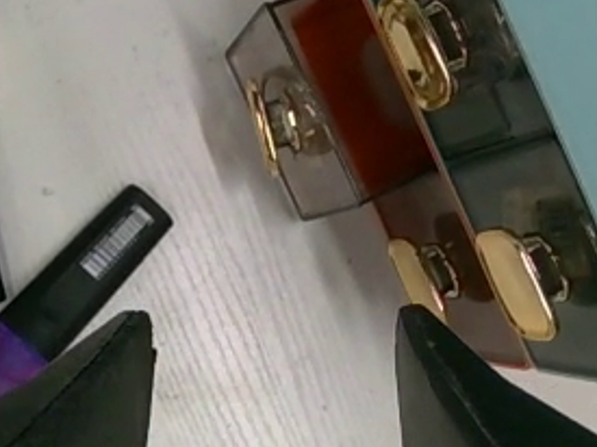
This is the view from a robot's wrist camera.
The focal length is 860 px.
### What is the distance between the camera and the spot at 443,109 in centimeters?
28.8cm

### If I drew a straight line from the spot at 153,100 to the spot at 250,133, how long would it be in centimeters?
4.3cm

### distance from camera to the spot at 40,437 in centimeters?
9.1cm

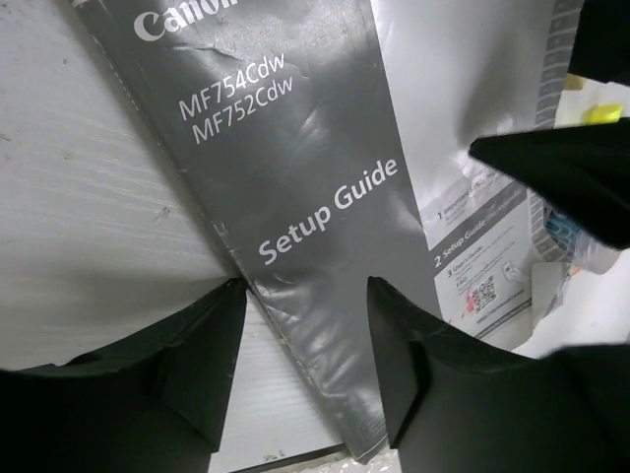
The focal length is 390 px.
### What is the distance between the camera and the spot at 323,403 in centimeters?
19.3cm

### If I drew a straight line from the spot at 24,200 to the spot at 578,342, how long would it be in centimeters?
51.5cm

### distance from camera to the spot at 188,131 in centimeters?
10.9cm

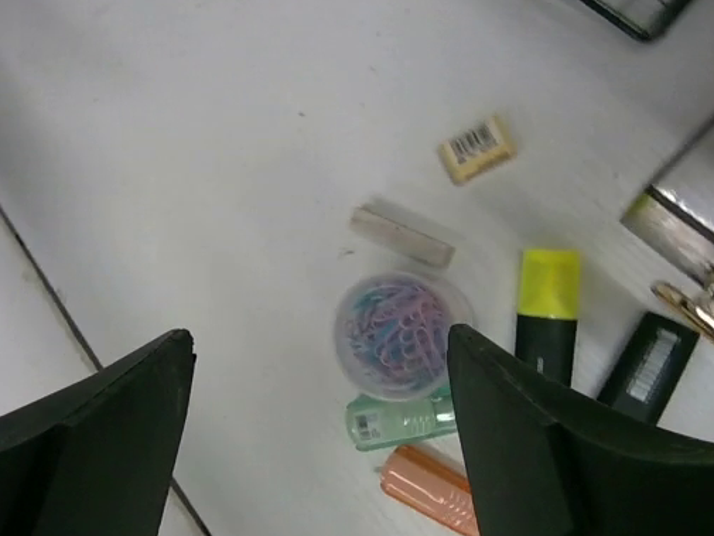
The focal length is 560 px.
### What is the distance between the camera and the spot at 692,299 in centimeters?
25.8cm

### If I drew a straight line from the spot at 576,275 to the spot at 672,43, how long would it be in centimeters?
11.8cm

### distance from camera to the spot at 707,400 in centimeters?
25.4cm

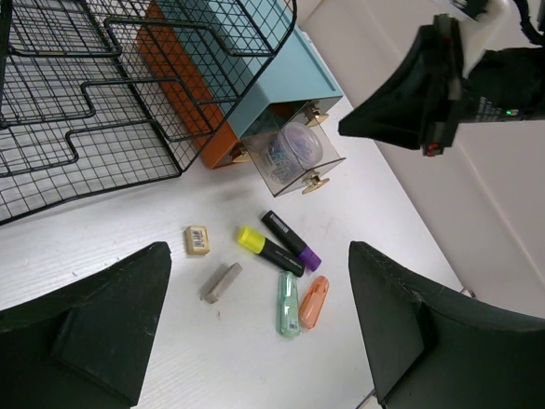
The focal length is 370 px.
### What is the distance between the camera and the spot at 144,315 in centimeters?
11.9cm

### If I drew a straight line from the spot at 261,304 to the spot at 209,378, how long would it be in centimeters?
11.0cm

### distance from camera to the spot at 411,293 in centimeters?
8.8cm

